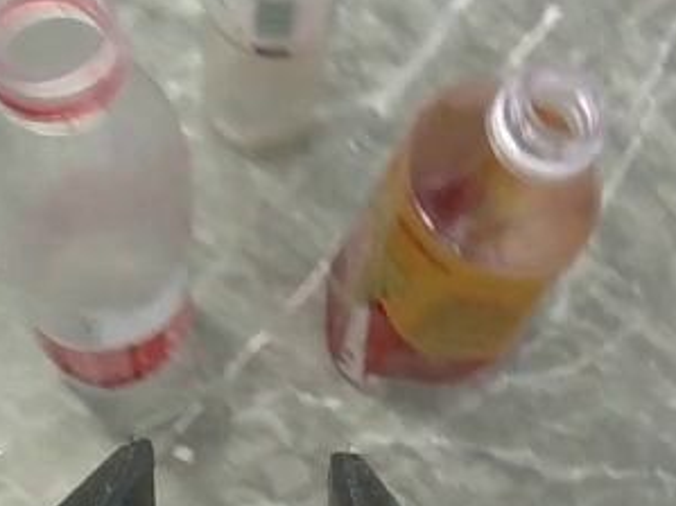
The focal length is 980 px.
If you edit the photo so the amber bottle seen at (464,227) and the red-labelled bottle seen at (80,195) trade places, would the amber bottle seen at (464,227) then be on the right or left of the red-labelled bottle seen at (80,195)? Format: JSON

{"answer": "left"}

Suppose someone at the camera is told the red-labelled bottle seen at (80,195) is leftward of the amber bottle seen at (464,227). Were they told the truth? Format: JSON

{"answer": "yes"}

